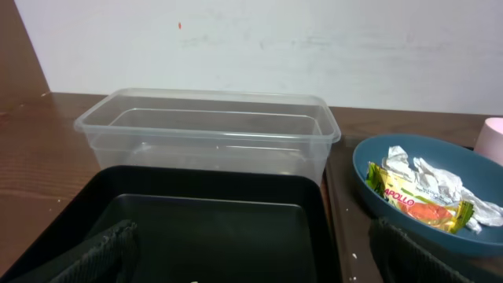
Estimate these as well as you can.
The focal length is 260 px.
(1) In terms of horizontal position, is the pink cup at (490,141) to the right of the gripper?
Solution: yes
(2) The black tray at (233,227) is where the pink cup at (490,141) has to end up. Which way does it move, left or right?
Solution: left
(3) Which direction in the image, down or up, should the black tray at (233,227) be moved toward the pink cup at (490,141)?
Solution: up
